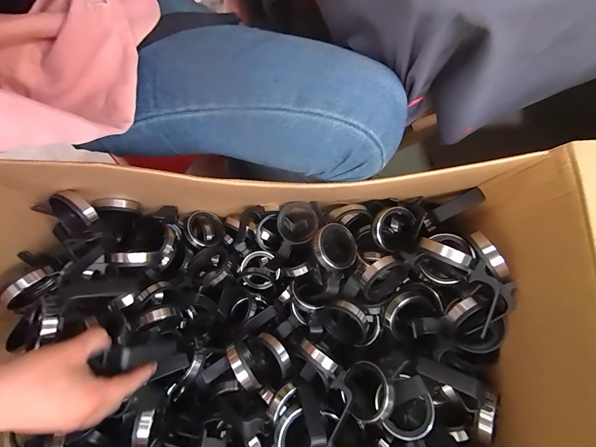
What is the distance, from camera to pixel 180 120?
11.48 inches

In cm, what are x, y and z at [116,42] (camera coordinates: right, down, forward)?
(-16.6, -16.6, 26.7)

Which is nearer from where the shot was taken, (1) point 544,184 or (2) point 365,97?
(2) point 365,97

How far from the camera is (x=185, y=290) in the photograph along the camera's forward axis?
1.614ft

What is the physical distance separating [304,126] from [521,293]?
0.328 meters

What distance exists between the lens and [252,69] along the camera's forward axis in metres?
0.255

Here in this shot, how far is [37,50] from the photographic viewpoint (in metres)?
0.245

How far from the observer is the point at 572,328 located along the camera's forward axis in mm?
286

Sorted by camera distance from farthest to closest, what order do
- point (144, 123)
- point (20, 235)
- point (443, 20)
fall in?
point (20, 235), point (144, 123), point (443, 20)

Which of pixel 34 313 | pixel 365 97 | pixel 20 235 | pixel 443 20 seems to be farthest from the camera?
pixel 20 235

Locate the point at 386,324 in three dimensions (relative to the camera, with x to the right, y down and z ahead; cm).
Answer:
(12.5, 14.3, 41.4)

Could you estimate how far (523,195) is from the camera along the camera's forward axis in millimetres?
345

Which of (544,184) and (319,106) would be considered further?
(544,184)

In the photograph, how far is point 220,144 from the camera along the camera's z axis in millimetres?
307

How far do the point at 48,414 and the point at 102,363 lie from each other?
0.068m

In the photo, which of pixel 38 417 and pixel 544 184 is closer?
pixel 38 417

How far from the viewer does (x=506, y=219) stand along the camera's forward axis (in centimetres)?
37.2

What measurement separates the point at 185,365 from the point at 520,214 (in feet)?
1.576

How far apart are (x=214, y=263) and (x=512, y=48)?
51.5 centimetres

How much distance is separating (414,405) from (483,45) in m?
0.410

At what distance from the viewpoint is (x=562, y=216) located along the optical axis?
294mm

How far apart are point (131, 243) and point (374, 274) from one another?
0.389 m

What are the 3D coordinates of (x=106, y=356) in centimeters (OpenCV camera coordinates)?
(-21.1, 14.7, 32.2)
